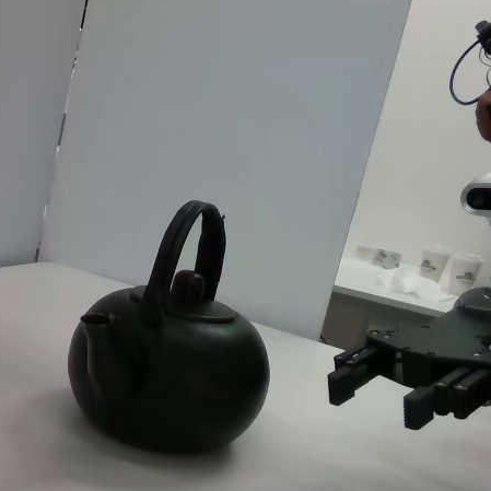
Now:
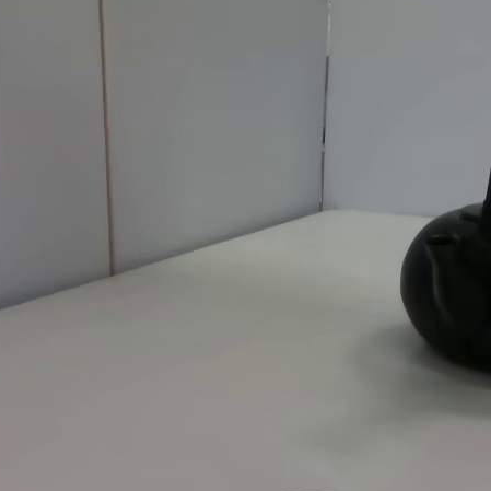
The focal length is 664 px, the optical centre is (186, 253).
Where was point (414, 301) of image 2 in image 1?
[77, 371]
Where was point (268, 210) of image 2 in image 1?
out of view
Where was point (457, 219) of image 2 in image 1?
[127, 297]
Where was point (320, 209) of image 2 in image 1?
[36, 260]
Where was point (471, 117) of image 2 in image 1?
[180, 202]
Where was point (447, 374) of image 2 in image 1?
[94, 444]
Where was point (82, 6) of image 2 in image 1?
out of view
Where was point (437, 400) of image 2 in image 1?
[75, 471]
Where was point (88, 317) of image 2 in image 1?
out of view
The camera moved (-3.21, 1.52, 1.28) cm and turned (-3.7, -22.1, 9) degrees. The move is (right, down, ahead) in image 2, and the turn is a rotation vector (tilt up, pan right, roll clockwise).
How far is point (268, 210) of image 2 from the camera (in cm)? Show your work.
In image 1: out of view, so can't triangulate
Depth: about 80.9 cm
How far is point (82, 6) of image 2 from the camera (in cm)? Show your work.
In image 1: out of view, so can't triangulate
Depth: about 54.1 cm
